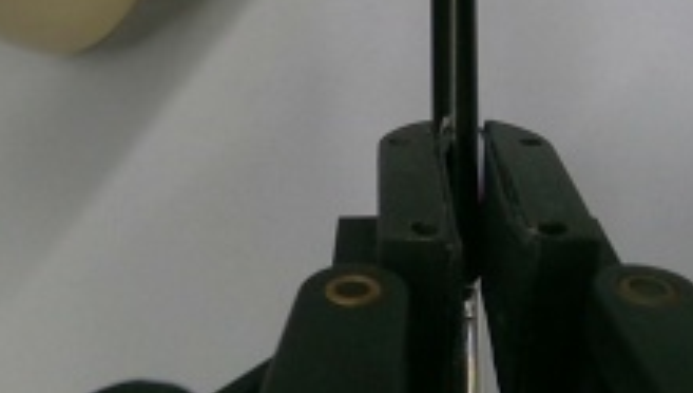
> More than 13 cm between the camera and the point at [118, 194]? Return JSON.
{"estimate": true}
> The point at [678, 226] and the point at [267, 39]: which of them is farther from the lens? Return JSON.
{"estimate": "point at [267, 39]"}
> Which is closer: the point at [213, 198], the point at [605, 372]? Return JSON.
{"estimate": "point at [605, 372]"}
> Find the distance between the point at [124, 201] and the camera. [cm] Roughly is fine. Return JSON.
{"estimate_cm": 18}
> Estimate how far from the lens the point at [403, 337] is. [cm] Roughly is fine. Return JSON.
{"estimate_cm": 7}
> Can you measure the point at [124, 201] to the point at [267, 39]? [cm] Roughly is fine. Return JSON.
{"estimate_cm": 5}
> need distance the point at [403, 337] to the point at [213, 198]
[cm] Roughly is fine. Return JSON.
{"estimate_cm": 11}
